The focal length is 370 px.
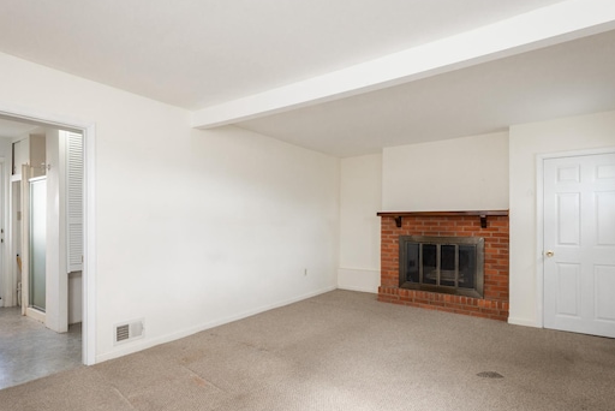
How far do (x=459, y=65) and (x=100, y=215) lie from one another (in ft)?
9.99

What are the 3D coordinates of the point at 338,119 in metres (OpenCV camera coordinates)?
(0.34, -0.99, 4.42)

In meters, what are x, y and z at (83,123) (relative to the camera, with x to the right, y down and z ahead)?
(-1.89, -0.69, 3.09)

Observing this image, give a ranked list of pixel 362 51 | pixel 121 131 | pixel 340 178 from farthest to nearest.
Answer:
pixel 340 178
pixel 121 131
pixel 362 51

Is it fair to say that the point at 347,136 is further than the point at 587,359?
Yes

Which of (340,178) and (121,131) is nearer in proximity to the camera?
(121,131)

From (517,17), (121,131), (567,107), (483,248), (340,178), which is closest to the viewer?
(517,17)

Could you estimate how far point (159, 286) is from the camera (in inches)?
143

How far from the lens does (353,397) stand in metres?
2.58

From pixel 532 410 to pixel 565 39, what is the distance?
227 cm

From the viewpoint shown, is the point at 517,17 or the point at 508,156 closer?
the point at 517,17

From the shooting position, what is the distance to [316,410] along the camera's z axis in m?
2.38

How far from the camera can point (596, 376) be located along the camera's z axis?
3032 mm

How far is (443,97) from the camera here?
3.71m

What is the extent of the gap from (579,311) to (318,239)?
11.4 feet

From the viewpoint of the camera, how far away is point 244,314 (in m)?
4.65

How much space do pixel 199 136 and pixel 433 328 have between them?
11.2 feet

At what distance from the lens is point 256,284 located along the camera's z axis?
16.1ft

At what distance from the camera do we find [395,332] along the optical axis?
4132 mm

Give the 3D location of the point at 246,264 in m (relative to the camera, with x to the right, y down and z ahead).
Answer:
(-0.79, 0.77, 4.75)

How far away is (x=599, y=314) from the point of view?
13.6 feet

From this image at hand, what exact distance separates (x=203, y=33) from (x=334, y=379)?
264 centimetres

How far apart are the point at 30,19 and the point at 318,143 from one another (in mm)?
3914
